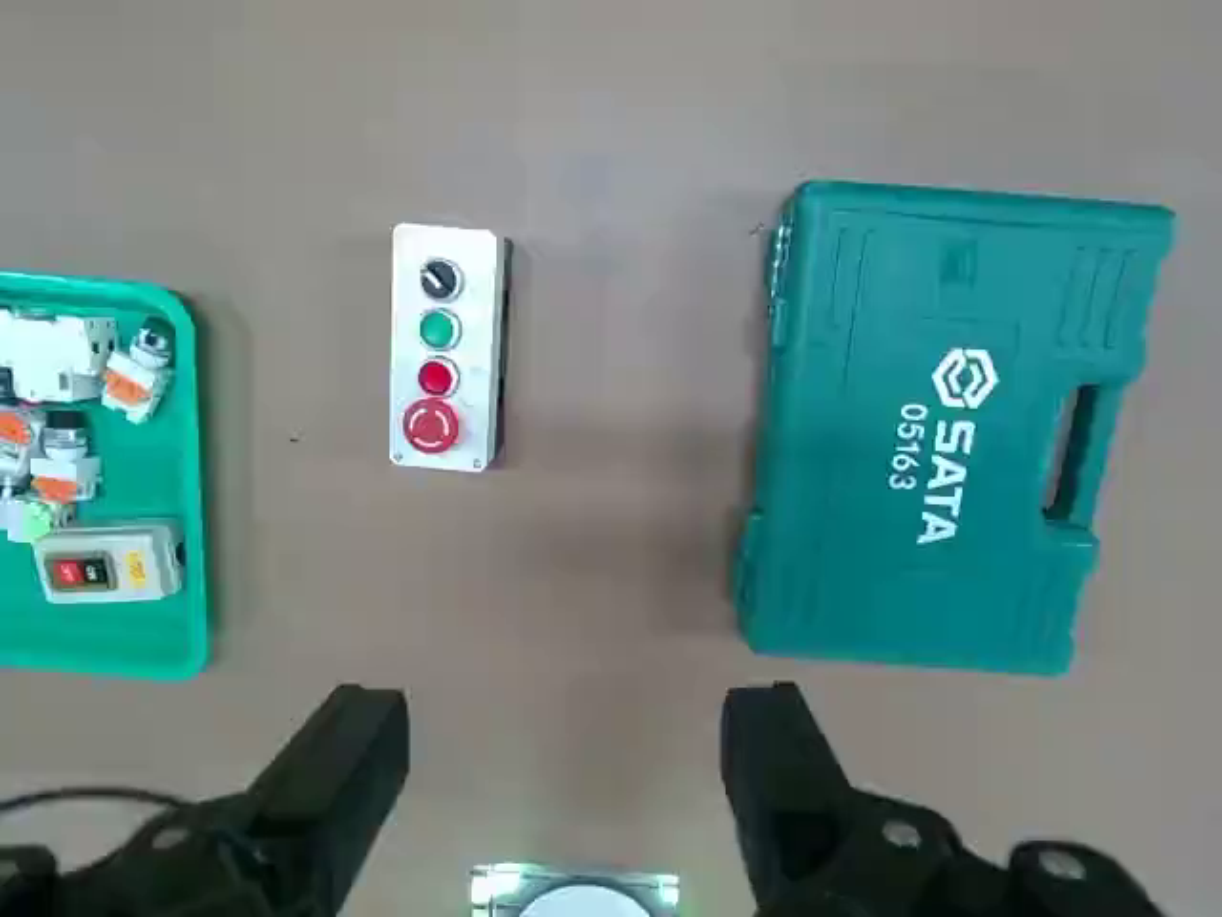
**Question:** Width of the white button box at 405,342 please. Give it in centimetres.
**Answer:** 8.0 cm

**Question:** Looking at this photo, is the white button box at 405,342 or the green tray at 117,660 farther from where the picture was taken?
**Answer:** The green tray

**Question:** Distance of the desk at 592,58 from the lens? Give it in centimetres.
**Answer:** 53.0 cm

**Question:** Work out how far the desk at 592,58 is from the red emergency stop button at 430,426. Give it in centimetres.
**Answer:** 29.0 cm

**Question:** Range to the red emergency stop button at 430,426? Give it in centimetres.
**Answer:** 51.9 cm

